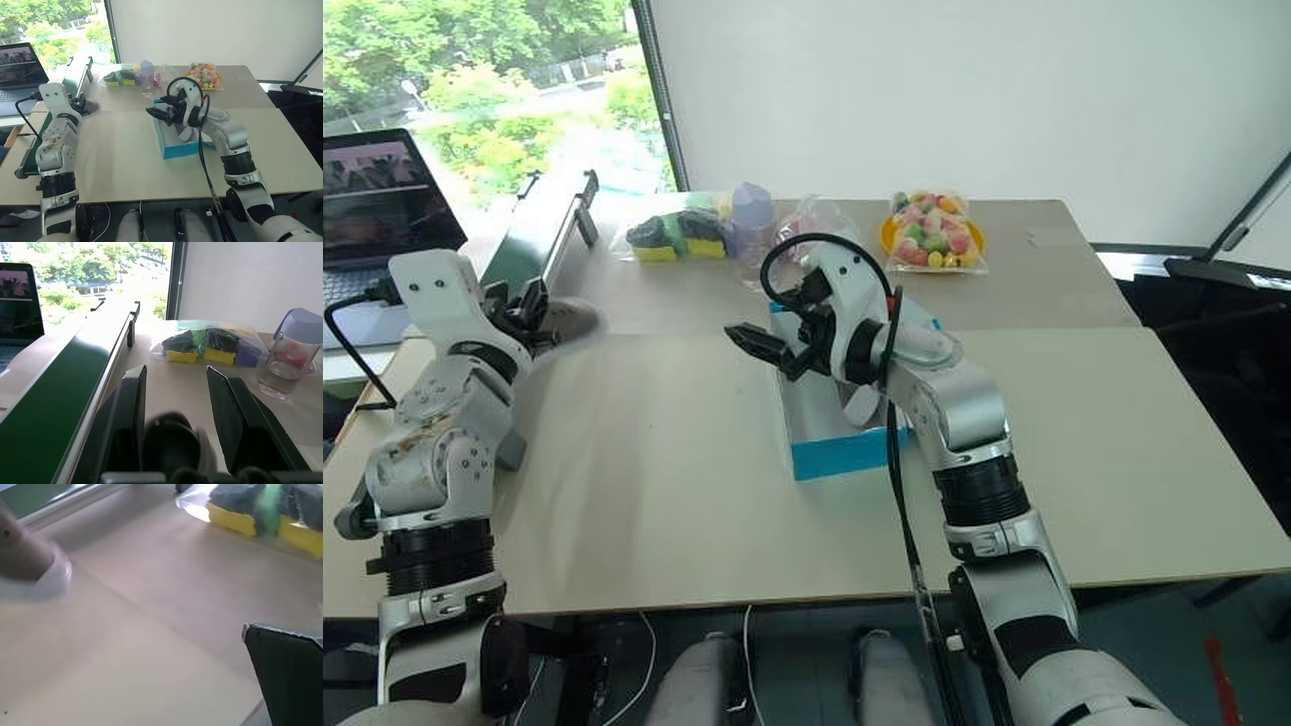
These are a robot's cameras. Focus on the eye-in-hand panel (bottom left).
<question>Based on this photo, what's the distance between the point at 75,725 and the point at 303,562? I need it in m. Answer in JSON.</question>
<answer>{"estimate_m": 0.312}</answer>
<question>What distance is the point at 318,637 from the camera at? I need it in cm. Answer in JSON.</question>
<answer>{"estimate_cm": 8.2}</answer>
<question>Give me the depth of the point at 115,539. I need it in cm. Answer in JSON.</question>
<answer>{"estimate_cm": 52.9}</answer>
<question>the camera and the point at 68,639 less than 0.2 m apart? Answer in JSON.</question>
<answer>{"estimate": false}</answer>
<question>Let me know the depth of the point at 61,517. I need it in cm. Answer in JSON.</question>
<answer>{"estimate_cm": 46.6}</answer>
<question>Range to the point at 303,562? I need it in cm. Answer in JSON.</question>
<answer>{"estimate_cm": 47.8}</answer>
